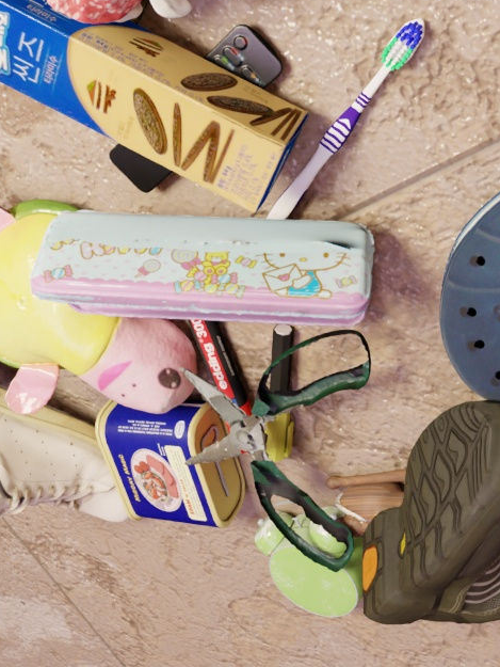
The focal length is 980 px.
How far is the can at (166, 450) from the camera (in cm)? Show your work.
Opposite edges: (106, 461), (241, 461)
Actual size parallel to the image plane ≈ 11.2 cm
Apparent size = 241 − 106 = 135 px
Depth = focal length × actual size ÷ apparent size = 980 × 11.2 ÷ 135 = 81.3 cm
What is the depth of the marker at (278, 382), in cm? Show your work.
Opposite edges: (280, 324), (279, 460)
Actual size parallel to the image plane ≈ 10.4 cm
Apparent size = √((280 − 279)² + (460 − 324)²) = 136 px
Depth = focal length × actual size ÷ apparent size = 980 × 10.4 ÷ 136 = 74.9 cm
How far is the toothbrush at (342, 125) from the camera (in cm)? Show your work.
Opposite edges: (422, 19), (272, 219)
Actual size parallel to the image plane ≈ 15.6 cm
Apparent size = √((422 − 272)² + (219 − 19)²) = 250 px
Depth = focal length × actual size ÷ apparent size = 980 × 15.6 ÷ 250 = 61.2 cm
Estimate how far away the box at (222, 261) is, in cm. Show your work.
Opposite edges: (33, 261), (371, 276)
Actual size parallel to the image plane ≈ 21.9 cm
Apparent size = √((371 − 33)² + (276 − 261)²) = 338 px
Depth = focal length × actual size ÷ apparent size = 980 × 21.9 ÷ 338 = 63.5 cm
